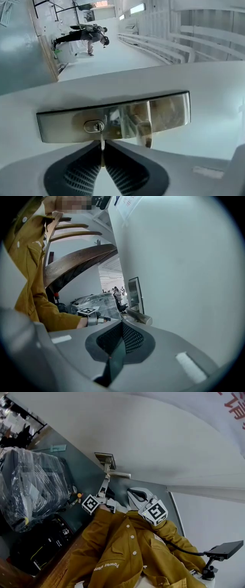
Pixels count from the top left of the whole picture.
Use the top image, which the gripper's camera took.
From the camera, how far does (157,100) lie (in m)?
0.185

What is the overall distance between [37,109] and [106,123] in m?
0.140

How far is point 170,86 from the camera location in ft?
0.644

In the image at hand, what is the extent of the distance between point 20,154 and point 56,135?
0.137 metres

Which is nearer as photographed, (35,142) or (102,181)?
(35,142)

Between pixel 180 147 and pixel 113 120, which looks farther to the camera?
pixel 180 147

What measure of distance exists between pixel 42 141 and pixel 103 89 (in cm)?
16.3

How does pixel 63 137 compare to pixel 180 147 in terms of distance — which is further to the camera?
pixel 180 147

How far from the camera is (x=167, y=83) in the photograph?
0.639ft

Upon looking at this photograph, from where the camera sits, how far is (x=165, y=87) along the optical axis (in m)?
0.194

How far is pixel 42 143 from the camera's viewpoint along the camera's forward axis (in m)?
0.154

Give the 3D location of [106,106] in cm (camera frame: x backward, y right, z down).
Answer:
(-16.6, -2.7, 1.5)

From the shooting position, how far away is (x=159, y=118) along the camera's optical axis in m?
0.188

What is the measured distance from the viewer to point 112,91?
0.174m

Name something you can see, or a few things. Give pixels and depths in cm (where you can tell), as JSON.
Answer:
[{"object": "brushed-metal lock plate", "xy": [64, 127], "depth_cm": 15.6}, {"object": "lever handle", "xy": [144, 124]}, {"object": "thin silver key", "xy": [103, 148]}, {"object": "keyhole", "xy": [95, 125], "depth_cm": 16.4}]

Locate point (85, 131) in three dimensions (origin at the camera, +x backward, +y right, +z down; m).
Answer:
(-0.163, -0.063, 0.061)

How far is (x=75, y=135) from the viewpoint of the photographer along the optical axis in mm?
161

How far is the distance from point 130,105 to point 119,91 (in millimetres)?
32
